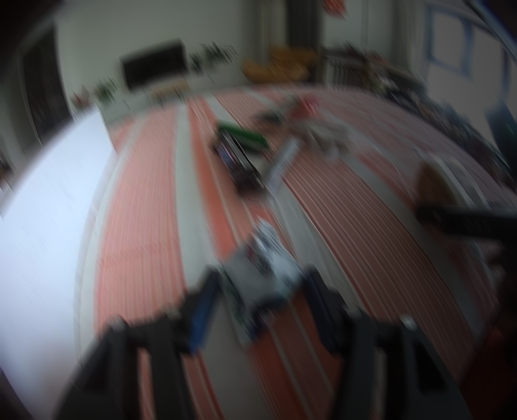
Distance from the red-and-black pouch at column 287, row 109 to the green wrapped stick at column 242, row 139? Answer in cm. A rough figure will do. approx 13 cm
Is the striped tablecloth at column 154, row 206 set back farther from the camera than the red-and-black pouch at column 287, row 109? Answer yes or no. No.
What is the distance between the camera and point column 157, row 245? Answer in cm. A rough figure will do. Close to 14 cm.
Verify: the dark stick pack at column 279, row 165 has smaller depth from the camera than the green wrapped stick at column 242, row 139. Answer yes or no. Yes.
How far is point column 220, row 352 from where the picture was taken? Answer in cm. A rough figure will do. 10 cm from the camera.
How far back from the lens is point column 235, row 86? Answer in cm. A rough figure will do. That's 225 cm.
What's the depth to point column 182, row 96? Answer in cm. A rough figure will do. Estimated at 204 cm.
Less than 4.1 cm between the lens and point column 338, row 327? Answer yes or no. No.
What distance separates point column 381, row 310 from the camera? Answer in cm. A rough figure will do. 11 cm, roughly.
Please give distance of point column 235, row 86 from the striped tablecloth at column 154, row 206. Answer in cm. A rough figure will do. My estimate is 279 cm.
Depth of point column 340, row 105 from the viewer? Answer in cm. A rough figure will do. That's 39 cm.
